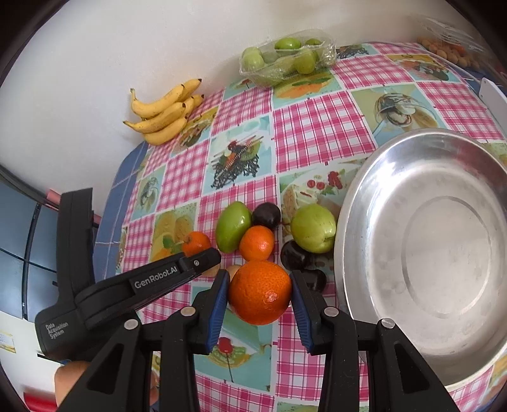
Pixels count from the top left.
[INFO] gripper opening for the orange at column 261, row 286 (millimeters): 36
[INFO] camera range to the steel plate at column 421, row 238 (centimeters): 12.9
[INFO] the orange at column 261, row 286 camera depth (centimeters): 10.1
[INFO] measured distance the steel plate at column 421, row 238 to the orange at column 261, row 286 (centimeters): 15.1
